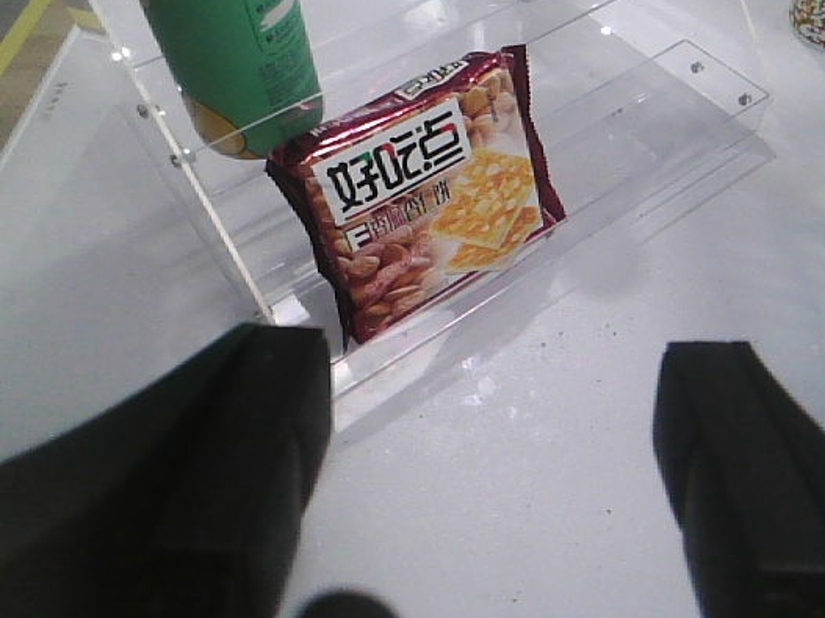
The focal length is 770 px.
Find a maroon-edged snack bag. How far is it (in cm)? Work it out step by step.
Position in the image: (418, 191)
Edges: (313, 247), (535, 136)
Size in pixels = sqrt((535 - 313)^2 + (247 - 136)^2) = 248 px
Physical size ≈ 13.5 cm
Distance from the camera = focal length * physical size / size in pixels = 770 * 13.5 / 248 = 41.9 cm
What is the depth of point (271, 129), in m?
0.370
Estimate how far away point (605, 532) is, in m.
0.362
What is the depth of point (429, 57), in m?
0.590
